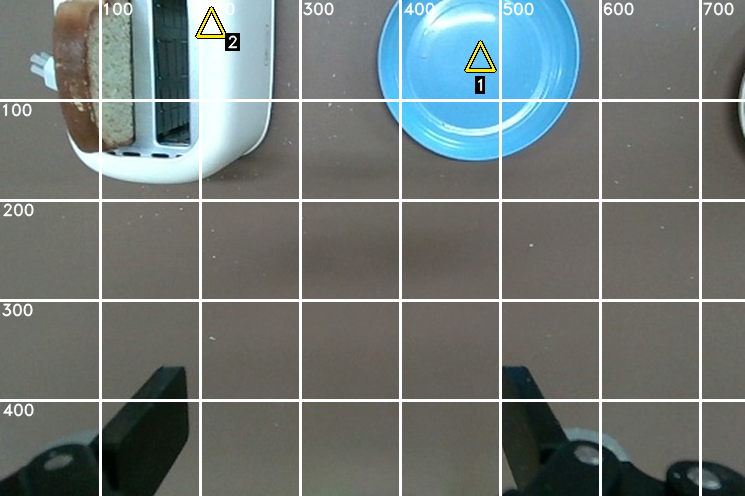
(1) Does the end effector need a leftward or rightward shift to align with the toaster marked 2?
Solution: left
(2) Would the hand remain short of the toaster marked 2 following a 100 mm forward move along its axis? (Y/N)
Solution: Y
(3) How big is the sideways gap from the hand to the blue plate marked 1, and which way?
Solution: 112 mm to the right
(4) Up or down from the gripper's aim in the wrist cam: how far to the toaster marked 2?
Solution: 154 mm up
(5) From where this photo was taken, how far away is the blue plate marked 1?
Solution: 536 mm
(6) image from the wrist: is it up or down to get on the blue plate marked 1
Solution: up
